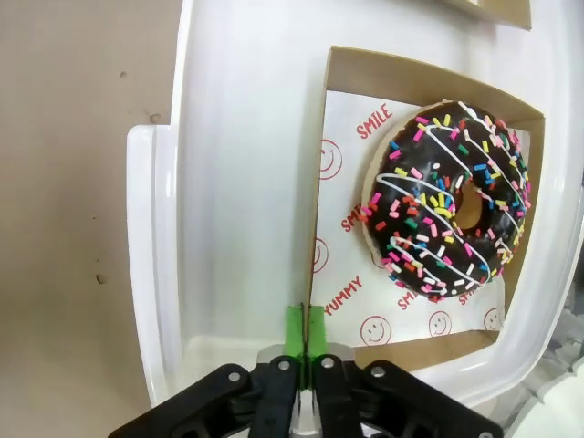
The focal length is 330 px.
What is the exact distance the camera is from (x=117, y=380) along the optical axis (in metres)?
0.151

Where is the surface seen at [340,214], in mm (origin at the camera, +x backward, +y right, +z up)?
(-148, 22, 5)

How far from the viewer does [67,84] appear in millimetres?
110

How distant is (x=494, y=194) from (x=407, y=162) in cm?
4.9

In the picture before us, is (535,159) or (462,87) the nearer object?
(462,87)

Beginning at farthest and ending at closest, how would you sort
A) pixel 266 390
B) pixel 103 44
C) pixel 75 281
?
pixel 75 281
pixel 103 44
pixel 266 390

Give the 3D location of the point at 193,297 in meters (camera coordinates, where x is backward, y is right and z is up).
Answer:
(-0.143, -0.045, -0.033)

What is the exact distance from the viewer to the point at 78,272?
0.434 ft

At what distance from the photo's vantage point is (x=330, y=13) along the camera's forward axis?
0.125 metres

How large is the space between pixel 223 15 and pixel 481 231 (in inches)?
5.73

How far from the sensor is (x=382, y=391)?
0.086m

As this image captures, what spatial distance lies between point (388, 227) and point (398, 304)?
65 millimetres

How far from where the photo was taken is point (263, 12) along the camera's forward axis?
118mm

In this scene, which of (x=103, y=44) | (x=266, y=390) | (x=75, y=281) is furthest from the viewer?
(x=75, y=281)

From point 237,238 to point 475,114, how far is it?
115mm

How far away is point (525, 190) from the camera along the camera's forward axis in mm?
129

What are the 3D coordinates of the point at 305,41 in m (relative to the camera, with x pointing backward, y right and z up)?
(-0.126, 0.005, 0.079)

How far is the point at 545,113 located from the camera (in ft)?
0.553

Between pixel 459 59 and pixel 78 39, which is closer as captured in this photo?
pixel 78 39

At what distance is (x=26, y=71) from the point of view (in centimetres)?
10.2

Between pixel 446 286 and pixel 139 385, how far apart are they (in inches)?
6.56

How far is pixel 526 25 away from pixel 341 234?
0.163m
